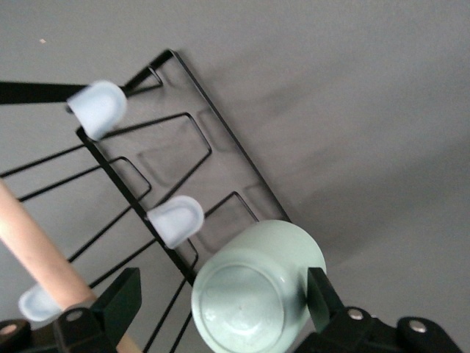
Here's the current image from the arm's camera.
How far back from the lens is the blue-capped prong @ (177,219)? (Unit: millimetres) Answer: 136 mm
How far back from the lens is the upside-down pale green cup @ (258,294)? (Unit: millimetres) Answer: 144 mm
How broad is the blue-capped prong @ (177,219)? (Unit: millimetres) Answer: 25 mm
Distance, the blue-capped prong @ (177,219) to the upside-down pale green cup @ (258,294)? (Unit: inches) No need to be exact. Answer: 2 in
